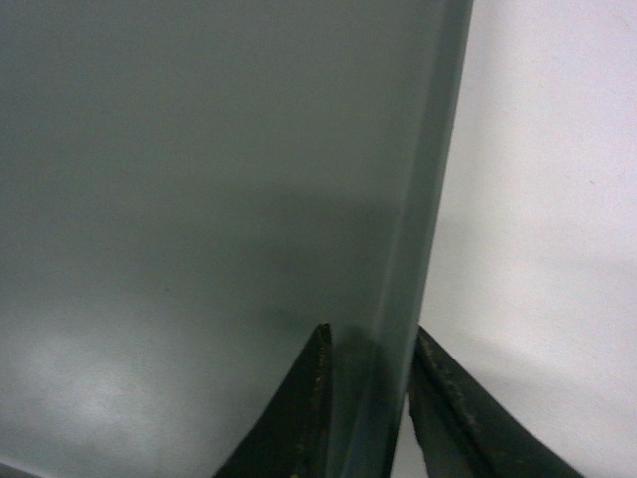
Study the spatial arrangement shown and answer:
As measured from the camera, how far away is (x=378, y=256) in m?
0.117

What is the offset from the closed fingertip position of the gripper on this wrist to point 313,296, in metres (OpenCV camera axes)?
(-0.012, -0.009, 0.009)

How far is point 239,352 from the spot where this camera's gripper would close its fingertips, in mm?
33

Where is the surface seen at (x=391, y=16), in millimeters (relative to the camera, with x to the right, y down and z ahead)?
(24, -83, 142)

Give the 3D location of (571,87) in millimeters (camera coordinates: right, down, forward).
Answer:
(88, -57, 141)

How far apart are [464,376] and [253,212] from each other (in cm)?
7.7

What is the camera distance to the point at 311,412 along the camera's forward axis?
69 millimetres

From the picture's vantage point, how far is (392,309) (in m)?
0.109

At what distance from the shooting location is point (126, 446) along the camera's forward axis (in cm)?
10.0

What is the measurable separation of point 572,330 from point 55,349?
151mm

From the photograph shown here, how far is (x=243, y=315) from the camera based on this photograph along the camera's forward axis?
11.0 centimetres

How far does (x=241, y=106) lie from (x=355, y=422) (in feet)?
0.349

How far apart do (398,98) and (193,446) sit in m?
0.122

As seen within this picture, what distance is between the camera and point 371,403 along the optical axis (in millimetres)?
100

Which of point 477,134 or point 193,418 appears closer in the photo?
point 193,418

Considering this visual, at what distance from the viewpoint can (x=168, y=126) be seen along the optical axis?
0.136m

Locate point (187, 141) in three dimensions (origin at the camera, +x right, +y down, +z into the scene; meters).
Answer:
(-0.046, -0.035, 0.133)

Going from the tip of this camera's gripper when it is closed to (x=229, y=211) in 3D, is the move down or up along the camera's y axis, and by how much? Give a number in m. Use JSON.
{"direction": "up", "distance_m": 0.034}

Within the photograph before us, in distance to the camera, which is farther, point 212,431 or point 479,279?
point 479,279

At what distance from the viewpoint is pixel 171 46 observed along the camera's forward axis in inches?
5.69

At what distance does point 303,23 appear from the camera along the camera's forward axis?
0.471 ft

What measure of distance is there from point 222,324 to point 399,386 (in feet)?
0.164

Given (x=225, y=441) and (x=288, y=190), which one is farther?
(x=288, y=190)

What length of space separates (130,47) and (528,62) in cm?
14.5

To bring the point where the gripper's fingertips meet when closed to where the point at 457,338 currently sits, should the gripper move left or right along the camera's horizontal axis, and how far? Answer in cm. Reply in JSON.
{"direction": "right", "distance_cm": 2.9}
